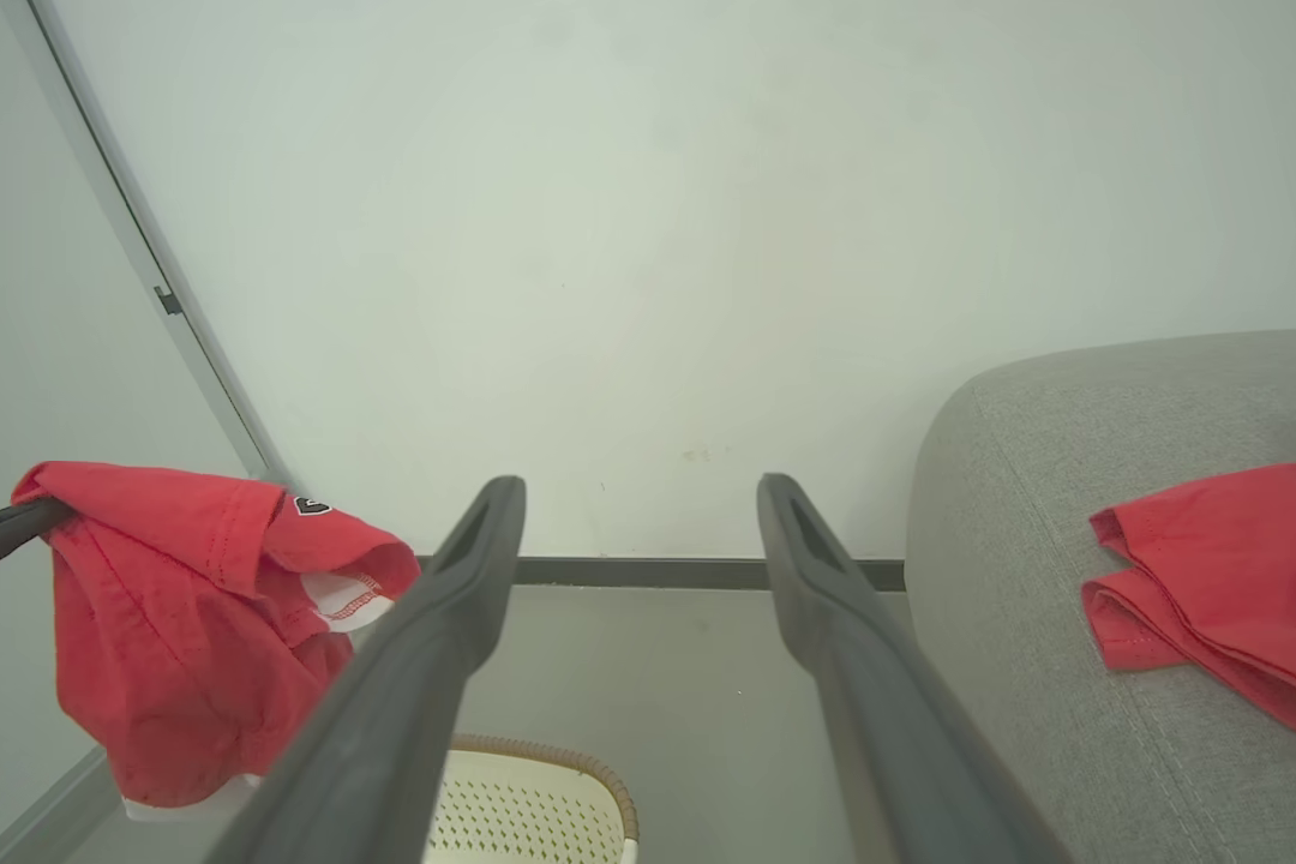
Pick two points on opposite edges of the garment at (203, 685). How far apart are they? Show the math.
True size: about 13.6 cm
Opposite edges: (195, 801), (220, 477)
Size in the image = sqrt((220 - 195)^2 + (801 - 477)^2) = 325 px
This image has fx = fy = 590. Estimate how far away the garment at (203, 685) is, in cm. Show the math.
Depth = focal length * true size / size in the image = 590 * 13.6 / 325 = 24.7 cm
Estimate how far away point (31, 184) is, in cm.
58.9
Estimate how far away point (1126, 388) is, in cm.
38.6
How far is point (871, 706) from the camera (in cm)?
6.8
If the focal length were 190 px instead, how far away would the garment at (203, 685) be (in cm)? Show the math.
Depth = focal length * true size / size in the image = 190 * 13.6 / 325 = 8.0 cm
